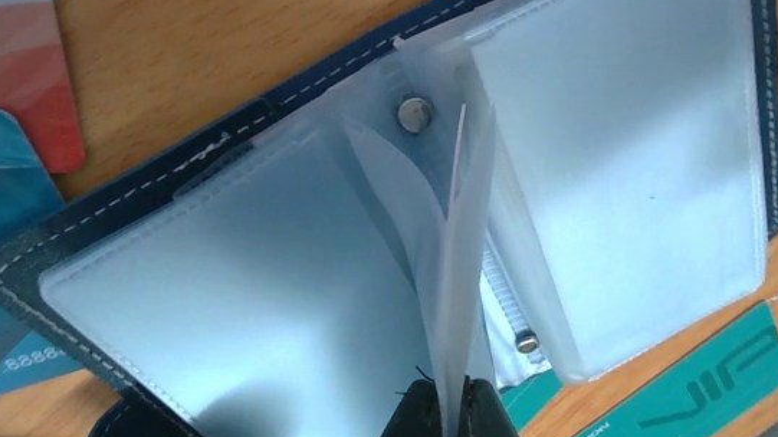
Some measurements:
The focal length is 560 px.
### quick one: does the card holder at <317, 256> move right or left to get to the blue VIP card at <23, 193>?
left

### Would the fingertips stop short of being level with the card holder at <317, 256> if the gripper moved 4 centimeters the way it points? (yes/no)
no

